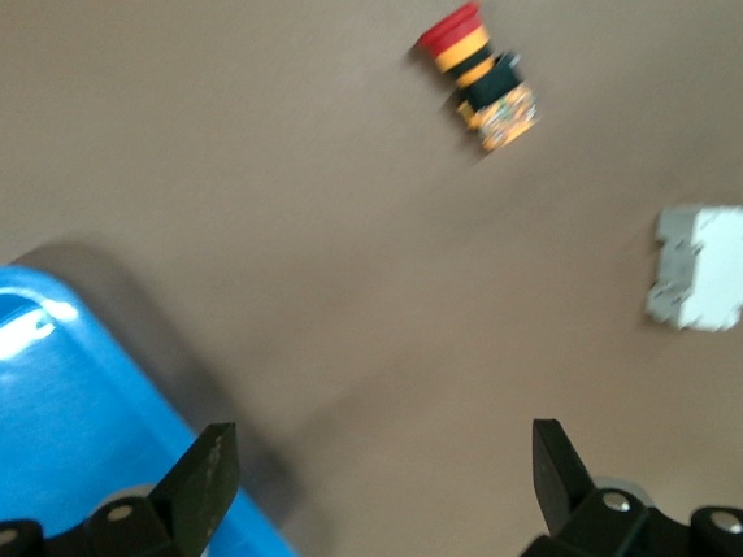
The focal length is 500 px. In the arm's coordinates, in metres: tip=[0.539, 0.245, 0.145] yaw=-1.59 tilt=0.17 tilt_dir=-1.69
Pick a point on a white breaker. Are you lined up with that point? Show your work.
White breaker: at (713, 268)
Spot straight below the gripper: (357, 311)
Offset right in the image ≈ 0.225 m
Offset up in the image ≈ 0.024 m
Image right, in the arm's axes = (cos(yaw), sin(yaw)) = (cos(-1.59), sin(-1.59)) = (-0.019, -1.000)
Image up, in the arm's axes = (-sin(yaw), cos(yaw)) = (1.000, -0.019)
Move = offset right * image right + offset up * image up = 0.225 * (-0.019, -1.000) + 0.024 * (1.000, -0.019) = (0.020, -0.225) m
New position = tip + move = (0.539, 0.245) + (0.020, -0.225) = (0.559, 0.020) m
Length of the move = sqrt(0.020^2 + (-0.225)^2) = 0.226 m
Lined up (within 0.02 m)? 0.226 >= 0.02, so no
